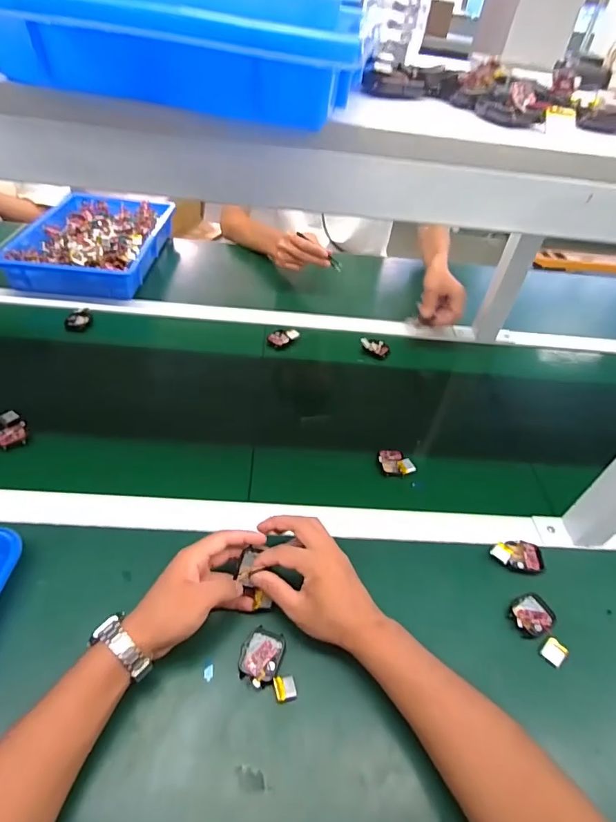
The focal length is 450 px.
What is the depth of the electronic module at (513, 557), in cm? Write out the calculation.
Endpoints: (489, 552), (543, 561)
Actual size ~ 6.6 cm
Apparent size = sqrt((543 - 489)**2 + (561 - 552)**2) = 55 px
Distance from the camera = focal length * actual size / apparent size = 450 * 6.6 / 55 = 54.0 cm
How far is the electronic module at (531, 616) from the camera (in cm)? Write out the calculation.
Endpoints: (515, 598), (546, 634)
Actual size ~ 5.3 cm
Apparent size = sqrt((546 - 515)**2 + (634 - 598)**2) = 48 px
Distance from the camera = focal length * actual size / apparent size = 450 * 5.3 / 48 = 49.7 cm
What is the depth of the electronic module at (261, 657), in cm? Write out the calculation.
Endpoints: (278, 634), (256, 688)
Actual size ~ 5.7 cm
Apparent size = sqrt((278 - 256)**2 + (688 - 634)**2) = 58 px
Distance from the camera = focal length * actual size / apparent size = 450 * 5.7 / 58 = 44.2 cm
